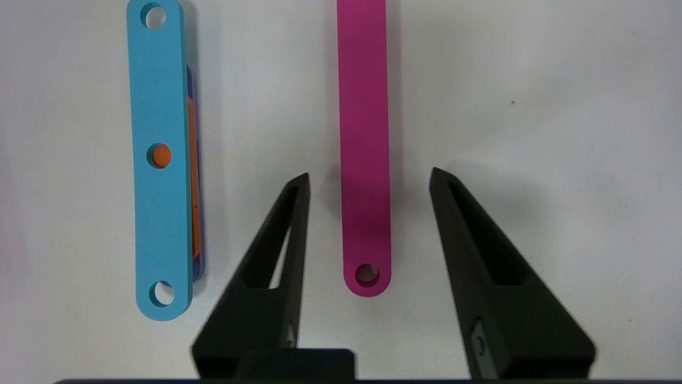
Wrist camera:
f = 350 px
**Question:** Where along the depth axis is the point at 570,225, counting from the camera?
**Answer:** 128 mm

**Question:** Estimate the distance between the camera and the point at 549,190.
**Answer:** 129 mm

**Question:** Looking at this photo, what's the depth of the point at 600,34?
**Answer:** 128 mm

